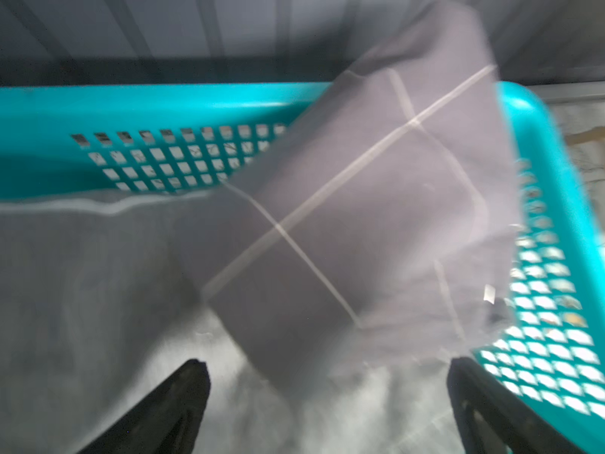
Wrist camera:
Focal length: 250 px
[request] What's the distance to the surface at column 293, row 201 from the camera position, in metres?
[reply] approximately 0.104 metres
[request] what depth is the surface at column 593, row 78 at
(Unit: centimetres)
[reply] approximately 34.1 centimetres
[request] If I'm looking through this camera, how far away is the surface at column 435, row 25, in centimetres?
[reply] approximately 12.8 centimetres
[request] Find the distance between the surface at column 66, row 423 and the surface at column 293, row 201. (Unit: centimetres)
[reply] approximately 11.6 centimetres
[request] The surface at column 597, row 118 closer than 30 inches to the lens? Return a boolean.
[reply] true
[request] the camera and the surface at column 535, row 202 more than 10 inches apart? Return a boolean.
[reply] false
